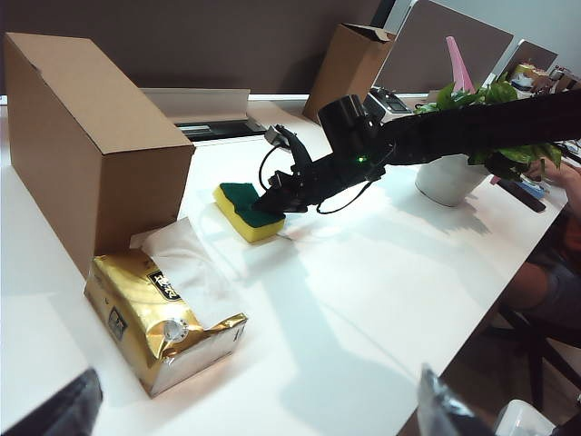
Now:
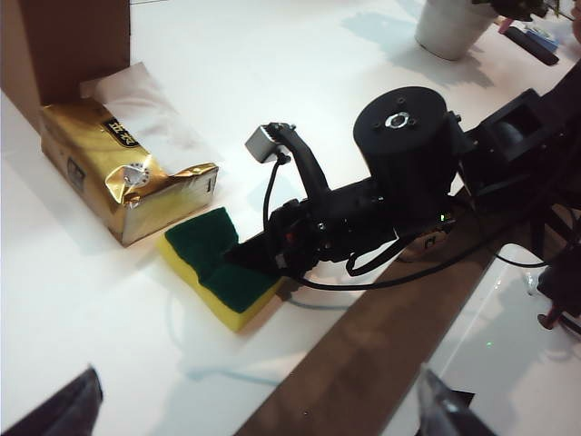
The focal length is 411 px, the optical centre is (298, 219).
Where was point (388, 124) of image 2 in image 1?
moved
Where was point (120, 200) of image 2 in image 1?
[158, 355]
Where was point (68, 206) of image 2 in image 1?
[102, 352]
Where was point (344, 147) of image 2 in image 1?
[357, 292]
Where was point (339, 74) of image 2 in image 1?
[351, 217]
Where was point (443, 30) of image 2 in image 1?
[442, 181]
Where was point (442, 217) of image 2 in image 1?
moved
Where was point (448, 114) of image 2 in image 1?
moved
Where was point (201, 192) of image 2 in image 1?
[229, 341]
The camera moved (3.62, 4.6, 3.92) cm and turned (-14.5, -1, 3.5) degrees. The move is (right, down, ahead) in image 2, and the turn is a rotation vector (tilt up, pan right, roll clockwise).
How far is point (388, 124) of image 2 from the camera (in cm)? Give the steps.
Same point in image 1: it moved, so can't triangulate
Depth ≈ 27.2 cm
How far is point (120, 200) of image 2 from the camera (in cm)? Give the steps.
Same point in image 1: (158, 355)
Lens distortion: small
Corrected for the turn = (158, 355) rotated by (14.5, 1, -3.5) degrees = (178, 253)
Shift in x = 178 - 120 = 58 px
Pixels from centre = 178 - 298 = -120 px
Depth = (focal length * move right - pixels from centre * move ahead) / shift = (411 * 3.62 - (-120) * 3.92) / 58 = (1487.82 - (-470.4)) / 58 = 1958.22 / 58 = 33.8 cm
